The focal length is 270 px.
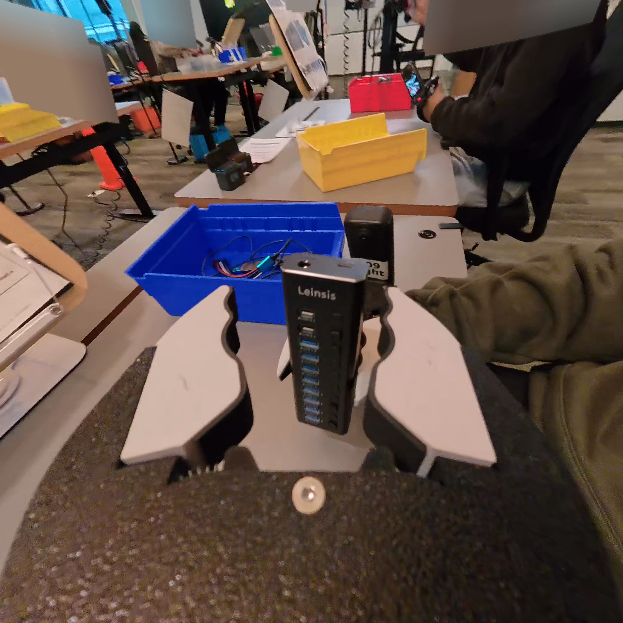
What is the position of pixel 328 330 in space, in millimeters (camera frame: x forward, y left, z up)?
(176, -11, -13)

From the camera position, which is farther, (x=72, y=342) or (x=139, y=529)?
(x=72, y=342)

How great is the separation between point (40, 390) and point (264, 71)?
4.110 metres

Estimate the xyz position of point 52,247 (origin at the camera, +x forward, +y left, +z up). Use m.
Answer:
(0.366, 0.352, 0.086)

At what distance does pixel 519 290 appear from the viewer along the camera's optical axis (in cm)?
32.3

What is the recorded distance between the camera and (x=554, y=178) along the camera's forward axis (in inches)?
32.20

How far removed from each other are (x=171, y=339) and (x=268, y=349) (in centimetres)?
30.9

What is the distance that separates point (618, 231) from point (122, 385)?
8.250 ft

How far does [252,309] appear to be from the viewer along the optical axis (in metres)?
0.405

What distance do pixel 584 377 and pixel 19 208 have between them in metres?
4.247

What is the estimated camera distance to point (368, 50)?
4.515 metres

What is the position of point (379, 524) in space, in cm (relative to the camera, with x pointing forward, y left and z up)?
(4.6, -1.1, -3.6)

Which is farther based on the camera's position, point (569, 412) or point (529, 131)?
point (529, 131)

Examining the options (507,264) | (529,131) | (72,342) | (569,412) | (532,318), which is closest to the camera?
(569,412)

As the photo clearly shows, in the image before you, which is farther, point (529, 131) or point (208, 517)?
point (529, 131)

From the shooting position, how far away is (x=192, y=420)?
2.58 inches

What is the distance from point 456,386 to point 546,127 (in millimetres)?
1009

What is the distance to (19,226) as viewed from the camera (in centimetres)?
34.3

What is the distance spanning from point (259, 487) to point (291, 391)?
0.999ft

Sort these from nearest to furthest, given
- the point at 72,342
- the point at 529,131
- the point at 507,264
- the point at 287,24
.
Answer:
1. the point at 507,264
2. the point at 72,342
3. the point at 529,131
4. the point at 287,24

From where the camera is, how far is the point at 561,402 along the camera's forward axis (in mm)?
278

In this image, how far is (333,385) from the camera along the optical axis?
20.7 centimetres

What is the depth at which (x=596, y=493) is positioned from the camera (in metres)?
0.217
